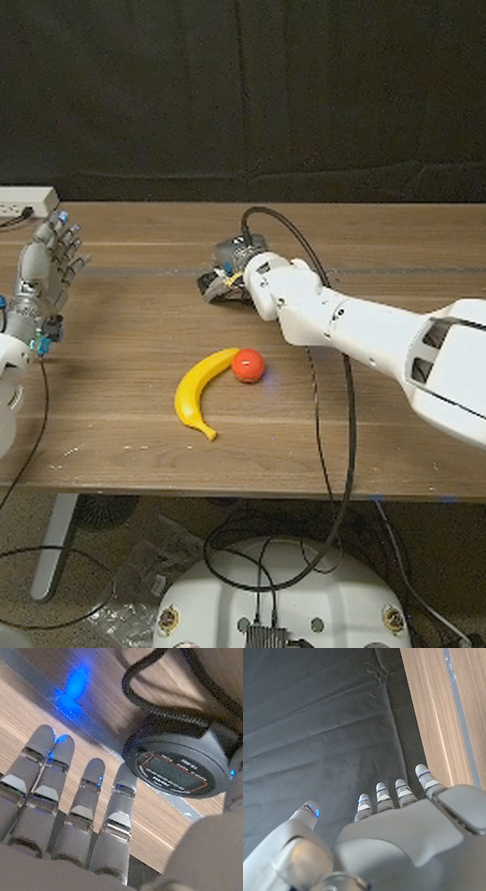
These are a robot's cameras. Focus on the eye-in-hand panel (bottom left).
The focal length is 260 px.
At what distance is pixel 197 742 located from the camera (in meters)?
0.13

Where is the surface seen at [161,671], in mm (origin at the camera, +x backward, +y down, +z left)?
(-123, -39, -16)

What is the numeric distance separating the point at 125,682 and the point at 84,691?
30mm

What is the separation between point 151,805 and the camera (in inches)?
9.66

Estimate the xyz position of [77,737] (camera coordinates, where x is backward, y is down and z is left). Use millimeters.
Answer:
(-194, -21, 33)

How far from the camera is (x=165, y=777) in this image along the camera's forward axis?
0.493 ft

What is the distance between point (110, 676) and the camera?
0.445ft

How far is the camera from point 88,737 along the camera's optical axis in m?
0.19

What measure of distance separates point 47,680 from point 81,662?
3.0 cm

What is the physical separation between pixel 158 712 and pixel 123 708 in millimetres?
23

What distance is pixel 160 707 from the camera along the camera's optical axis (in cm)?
13.7

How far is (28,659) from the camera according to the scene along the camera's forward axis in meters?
0.15

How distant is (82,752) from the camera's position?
0.695ft

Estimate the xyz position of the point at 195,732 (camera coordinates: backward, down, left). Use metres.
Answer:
(-0.127, -0.015, -0.032)

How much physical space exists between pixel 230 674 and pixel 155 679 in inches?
1.19

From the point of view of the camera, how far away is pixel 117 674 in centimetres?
13.3

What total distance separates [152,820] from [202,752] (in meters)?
0.16
